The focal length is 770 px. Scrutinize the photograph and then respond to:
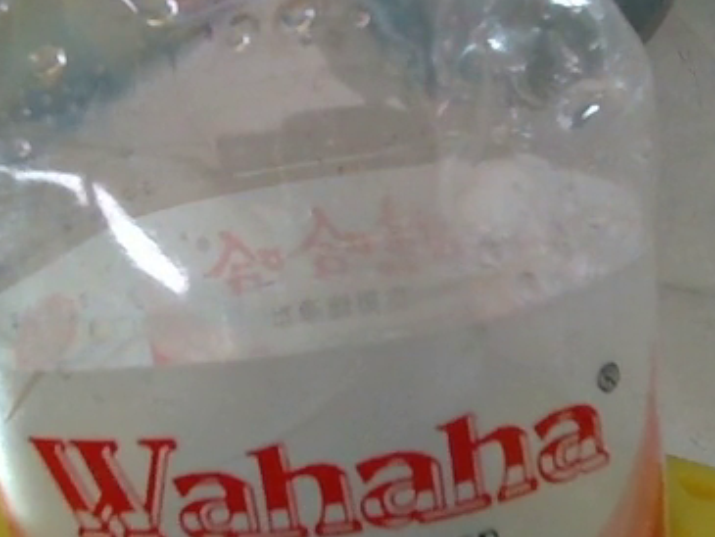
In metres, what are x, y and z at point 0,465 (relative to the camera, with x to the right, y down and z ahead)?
(-0.028, 0.016, 0.062)

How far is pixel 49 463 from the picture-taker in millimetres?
58

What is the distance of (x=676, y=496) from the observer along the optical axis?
0.255 ft

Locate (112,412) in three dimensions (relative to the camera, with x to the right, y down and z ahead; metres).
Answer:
(-0.018, 0.010, 0.056)

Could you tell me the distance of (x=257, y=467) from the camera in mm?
54

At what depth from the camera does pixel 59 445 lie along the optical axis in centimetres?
5.7

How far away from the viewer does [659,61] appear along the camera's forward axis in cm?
47.0

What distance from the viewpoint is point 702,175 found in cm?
42.3

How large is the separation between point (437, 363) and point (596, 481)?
0.052 feet

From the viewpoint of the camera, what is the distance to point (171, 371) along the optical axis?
0.181 feet

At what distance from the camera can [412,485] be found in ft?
0.177

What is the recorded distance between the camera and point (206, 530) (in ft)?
0.177

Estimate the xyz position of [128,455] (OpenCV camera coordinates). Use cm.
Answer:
(-1.6, 1.3, 5.6)
